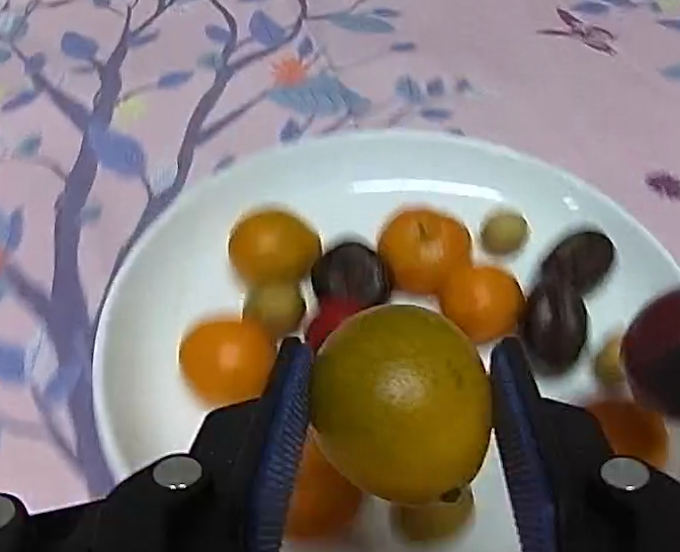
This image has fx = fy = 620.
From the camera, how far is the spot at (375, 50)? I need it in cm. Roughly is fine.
The camera is 43cm from the spot at (375, 50).
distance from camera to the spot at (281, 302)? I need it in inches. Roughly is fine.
10in, roughly.
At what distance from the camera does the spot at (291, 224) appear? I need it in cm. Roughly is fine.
About 27cm from the camera.
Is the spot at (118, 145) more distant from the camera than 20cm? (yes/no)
yes
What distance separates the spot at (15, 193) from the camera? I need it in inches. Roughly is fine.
I'd say 13in.
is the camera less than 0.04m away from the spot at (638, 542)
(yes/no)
no
